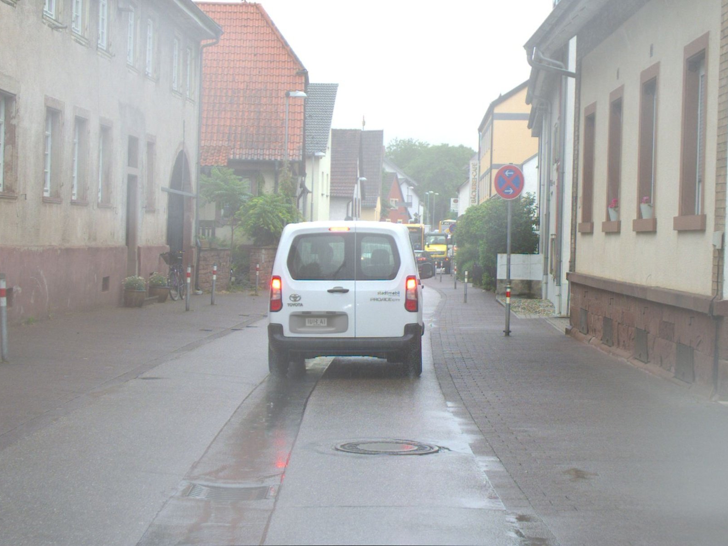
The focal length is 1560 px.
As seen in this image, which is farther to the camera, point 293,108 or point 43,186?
point 293,108

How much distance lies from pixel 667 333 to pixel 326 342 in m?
4.38

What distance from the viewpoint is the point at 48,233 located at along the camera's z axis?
82.2 ft

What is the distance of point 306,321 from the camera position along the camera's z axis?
17.2 metres

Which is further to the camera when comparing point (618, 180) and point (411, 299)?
point (618, 180)

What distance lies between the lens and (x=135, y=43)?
31790mm

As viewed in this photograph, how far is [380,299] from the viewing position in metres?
17.2

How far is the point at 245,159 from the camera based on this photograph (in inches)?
2044

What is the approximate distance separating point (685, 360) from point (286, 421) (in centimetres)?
453

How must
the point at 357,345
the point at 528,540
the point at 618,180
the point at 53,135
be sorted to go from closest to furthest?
the point at 528,540 < the point at 357,345 < the point at 618,180 < the point at 53,135

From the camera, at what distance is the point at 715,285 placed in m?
16.2

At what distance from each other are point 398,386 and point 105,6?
1425cm

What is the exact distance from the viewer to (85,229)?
90.5 feet

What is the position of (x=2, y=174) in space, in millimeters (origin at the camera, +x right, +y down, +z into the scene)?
(-5230, -1408, 22456)

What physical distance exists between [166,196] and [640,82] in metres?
16.5

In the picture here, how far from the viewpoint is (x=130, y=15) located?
3119cm

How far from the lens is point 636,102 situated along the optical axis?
21713mm

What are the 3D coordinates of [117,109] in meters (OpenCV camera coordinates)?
(-4.77, -3.14, 30.11)

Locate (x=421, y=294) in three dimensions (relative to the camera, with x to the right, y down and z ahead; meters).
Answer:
(0.63, 0.23, 17.28)

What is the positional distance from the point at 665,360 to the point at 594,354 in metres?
3.03

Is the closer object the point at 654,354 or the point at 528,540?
the point at 528,540

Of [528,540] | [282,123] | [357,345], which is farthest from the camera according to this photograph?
[282,123]

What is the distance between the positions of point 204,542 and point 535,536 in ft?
5.87
